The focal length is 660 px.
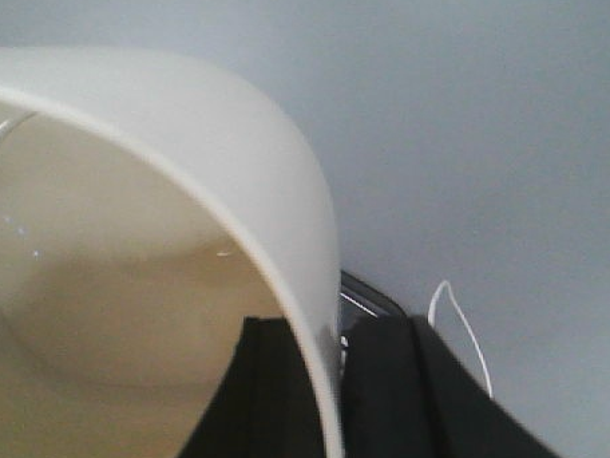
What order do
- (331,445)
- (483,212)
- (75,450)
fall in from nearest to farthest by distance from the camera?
(331,445)
(75,450)
(483,212)

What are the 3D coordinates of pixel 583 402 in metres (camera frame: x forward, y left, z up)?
(1.069, -0.447, -0.277)

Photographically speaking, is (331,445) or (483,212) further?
(483,212)

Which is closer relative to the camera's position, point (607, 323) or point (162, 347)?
point (162, 347)

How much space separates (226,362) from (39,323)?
0.048 m

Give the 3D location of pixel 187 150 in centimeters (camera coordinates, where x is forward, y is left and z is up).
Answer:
(9.6, 1.7, 1.1)

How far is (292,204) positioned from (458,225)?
0.957 metres

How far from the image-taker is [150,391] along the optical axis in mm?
174

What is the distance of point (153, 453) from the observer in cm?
16.4

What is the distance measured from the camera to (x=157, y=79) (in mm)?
122

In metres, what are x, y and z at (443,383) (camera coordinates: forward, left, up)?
(0.087, -0.018, -0.020)

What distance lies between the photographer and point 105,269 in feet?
0.548

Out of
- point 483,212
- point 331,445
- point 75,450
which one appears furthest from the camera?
point 483,212

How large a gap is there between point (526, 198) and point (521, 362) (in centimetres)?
27.6

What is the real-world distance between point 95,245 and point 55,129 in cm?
2.9

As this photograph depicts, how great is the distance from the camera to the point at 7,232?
164 millimetres

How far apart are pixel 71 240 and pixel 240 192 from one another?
0.267 ft

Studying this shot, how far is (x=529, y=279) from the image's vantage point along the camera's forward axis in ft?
3.415

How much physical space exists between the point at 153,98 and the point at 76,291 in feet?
0.252

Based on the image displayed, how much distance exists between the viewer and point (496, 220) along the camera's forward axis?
1013 mm

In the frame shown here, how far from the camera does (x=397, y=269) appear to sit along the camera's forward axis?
109.0 cm

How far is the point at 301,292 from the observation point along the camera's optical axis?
10.1 cm
